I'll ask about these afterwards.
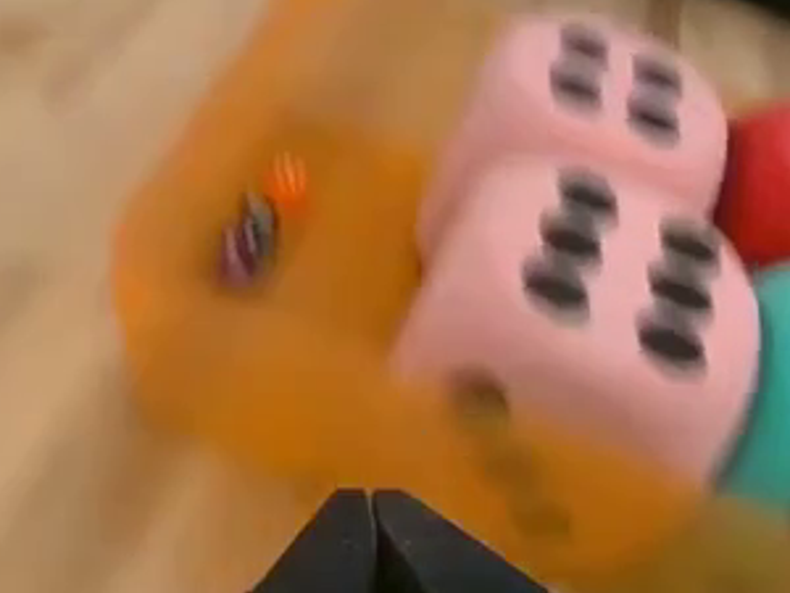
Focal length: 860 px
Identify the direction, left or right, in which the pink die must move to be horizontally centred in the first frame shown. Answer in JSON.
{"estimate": "left"}
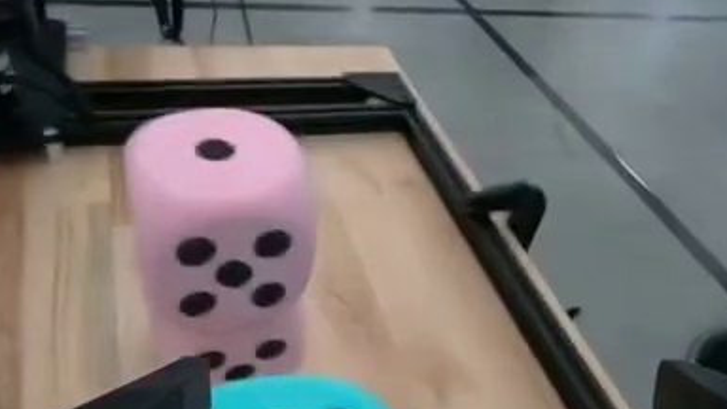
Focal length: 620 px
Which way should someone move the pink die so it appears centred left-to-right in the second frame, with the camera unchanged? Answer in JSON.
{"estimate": "right"}
